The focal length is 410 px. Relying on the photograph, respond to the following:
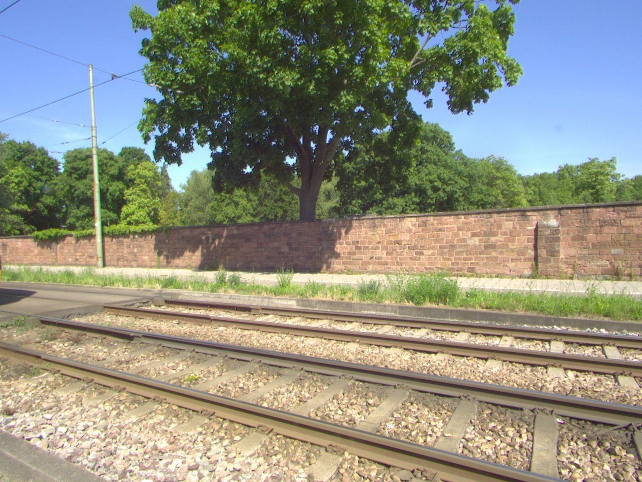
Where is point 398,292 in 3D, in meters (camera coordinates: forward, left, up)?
(9.29, -1.74, -1.13)

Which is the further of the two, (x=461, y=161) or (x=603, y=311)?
(x=461, y=161)

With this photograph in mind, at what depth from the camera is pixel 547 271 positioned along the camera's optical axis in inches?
479

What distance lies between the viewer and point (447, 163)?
5241 cm

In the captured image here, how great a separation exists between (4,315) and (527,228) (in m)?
13.5

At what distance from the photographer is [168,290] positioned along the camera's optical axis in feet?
38.9

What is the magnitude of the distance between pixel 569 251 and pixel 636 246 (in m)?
1.50

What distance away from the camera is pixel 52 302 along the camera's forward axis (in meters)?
9.58

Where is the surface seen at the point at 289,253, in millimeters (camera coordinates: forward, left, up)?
(16631, 1286, -492)

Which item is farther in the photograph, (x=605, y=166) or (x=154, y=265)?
(x=605, y=166)

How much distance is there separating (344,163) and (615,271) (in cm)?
1277

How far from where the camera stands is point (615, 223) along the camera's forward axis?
37.8 ft

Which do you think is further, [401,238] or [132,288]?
[401,238]

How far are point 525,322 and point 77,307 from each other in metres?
9.27

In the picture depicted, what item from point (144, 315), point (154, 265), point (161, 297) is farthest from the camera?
point (154, 265)

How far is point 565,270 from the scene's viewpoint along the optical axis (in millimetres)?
12077

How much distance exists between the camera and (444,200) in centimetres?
5691

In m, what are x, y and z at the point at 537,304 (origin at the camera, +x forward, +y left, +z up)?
(7.67, -3.95, -1.12)

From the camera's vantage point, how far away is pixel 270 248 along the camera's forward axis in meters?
17.1

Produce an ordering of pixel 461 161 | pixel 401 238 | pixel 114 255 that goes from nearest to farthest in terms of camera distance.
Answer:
pixel 401 238 < pixel 114 255 < pixel 461 161

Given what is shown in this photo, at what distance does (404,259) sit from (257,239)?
6.42 meters

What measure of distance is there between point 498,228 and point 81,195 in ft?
272

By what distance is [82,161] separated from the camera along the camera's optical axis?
7757cm
